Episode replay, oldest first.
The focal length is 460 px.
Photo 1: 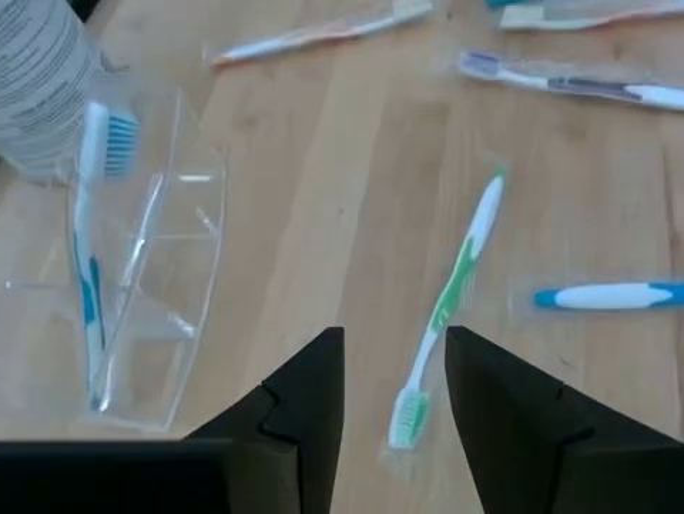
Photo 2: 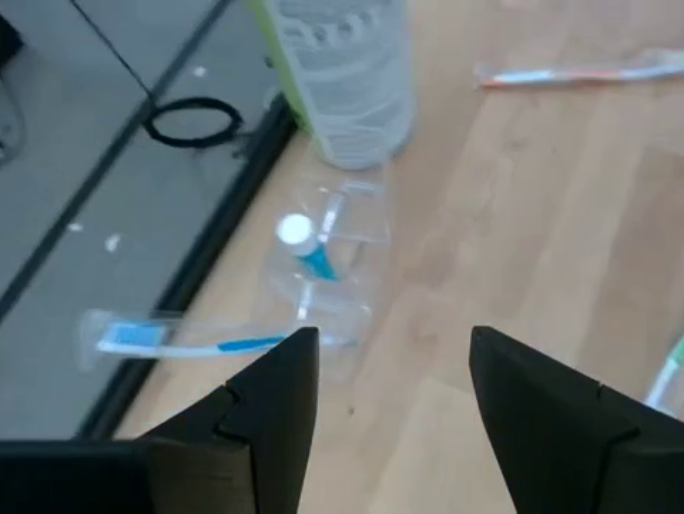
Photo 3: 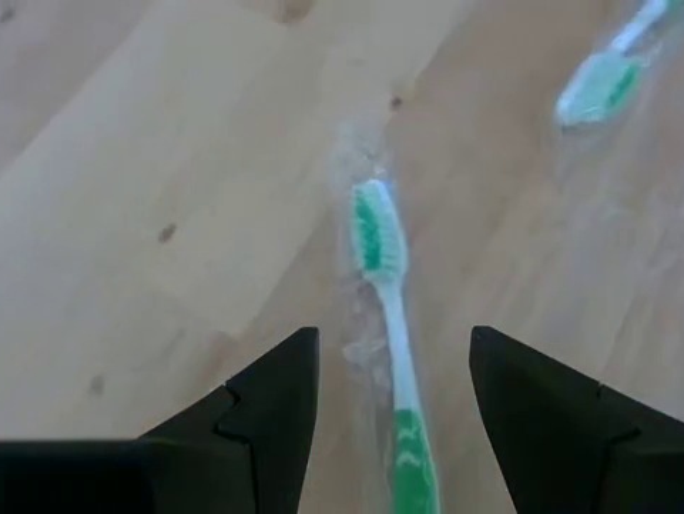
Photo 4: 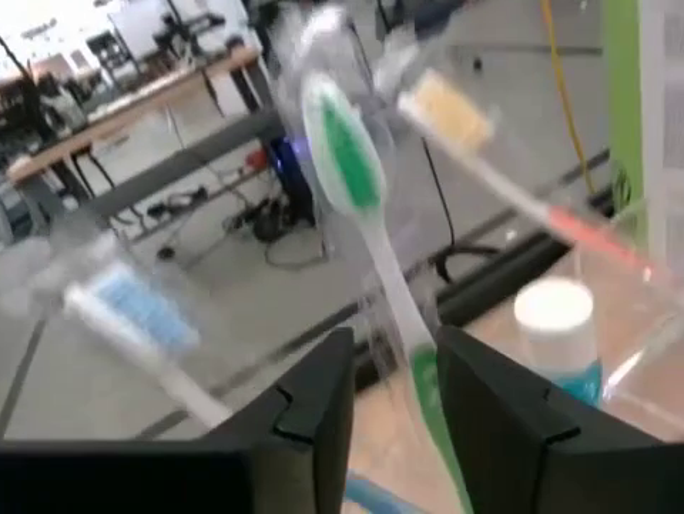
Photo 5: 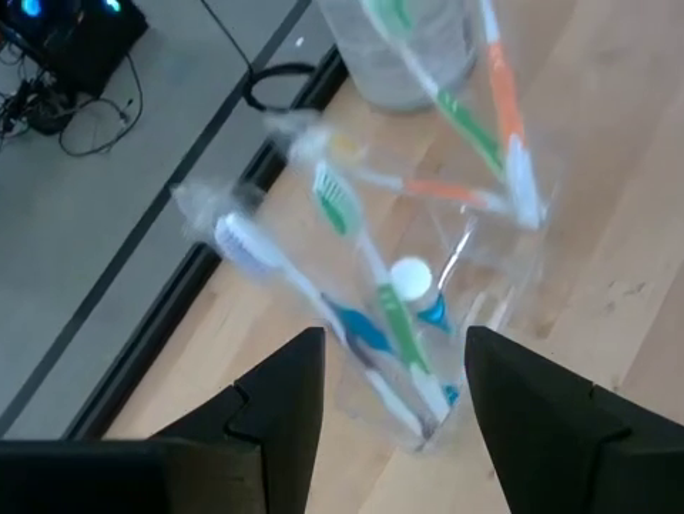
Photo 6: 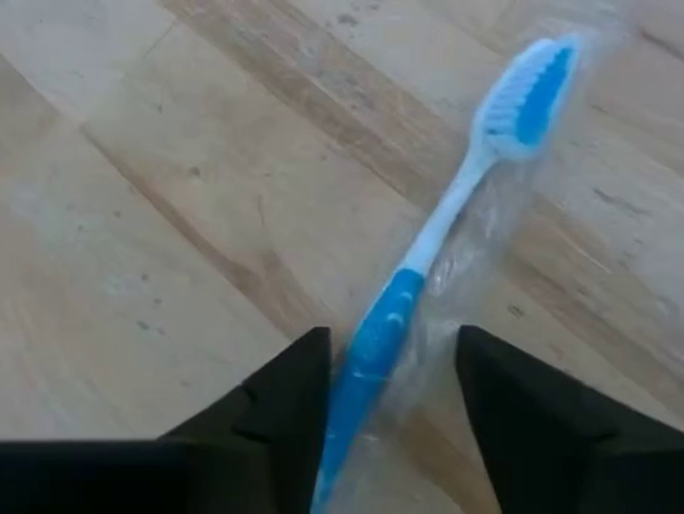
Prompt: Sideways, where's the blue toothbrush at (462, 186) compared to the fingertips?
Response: right by 17 millimeters

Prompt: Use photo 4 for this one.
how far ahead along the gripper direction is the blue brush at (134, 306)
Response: 6 millimeters

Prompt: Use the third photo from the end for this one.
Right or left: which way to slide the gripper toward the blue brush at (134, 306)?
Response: left

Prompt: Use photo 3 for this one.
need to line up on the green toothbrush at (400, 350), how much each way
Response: right by 4 millimeters / down by 14 millimeters

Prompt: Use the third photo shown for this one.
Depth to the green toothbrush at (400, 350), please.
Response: 132 millimeters

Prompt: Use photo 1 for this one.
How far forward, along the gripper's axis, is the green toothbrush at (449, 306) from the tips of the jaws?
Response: 148 millimeters

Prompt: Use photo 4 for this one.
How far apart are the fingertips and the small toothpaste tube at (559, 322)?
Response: 56 millimeters

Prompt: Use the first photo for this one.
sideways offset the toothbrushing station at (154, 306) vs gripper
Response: left by 135 millimeters

